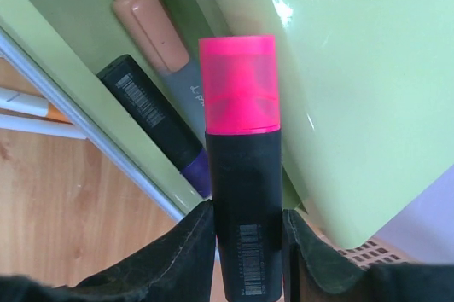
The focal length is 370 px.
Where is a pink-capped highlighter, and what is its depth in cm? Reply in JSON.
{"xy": [237, 56], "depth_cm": 11.6}
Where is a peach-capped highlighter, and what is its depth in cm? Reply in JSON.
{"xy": [139, 8], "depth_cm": 17.8}
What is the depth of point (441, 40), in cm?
18.7
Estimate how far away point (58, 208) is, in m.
0.29
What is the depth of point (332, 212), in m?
0.21
